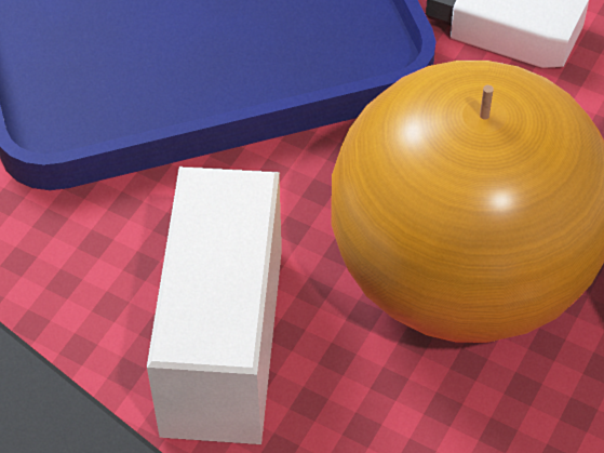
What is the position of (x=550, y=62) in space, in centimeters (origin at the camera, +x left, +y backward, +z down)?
(-8.1, -46.6, -5.3)

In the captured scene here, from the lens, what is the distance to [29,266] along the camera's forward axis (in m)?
0.425

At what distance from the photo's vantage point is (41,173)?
43.5 cm

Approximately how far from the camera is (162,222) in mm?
434

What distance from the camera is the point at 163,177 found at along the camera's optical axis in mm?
444

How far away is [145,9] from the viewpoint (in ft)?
1.587

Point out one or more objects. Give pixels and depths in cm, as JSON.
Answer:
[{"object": "plug", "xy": [508, 11], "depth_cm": 46.4}, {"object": "block", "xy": [216, 306], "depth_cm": 36.9}, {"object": "tray", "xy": [175, 22], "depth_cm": 48.0}]

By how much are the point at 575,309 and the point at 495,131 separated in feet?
0.255

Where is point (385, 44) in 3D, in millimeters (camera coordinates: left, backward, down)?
(-27, -473, -60)

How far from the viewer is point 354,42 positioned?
0.474 m

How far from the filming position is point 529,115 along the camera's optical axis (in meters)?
0.366

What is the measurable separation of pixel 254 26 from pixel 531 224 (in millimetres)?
156

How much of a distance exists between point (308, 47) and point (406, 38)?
0.107 feet

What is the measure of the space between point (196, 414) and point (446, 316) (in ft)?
0.232

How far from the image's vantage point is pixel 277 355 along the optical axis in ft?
1.333
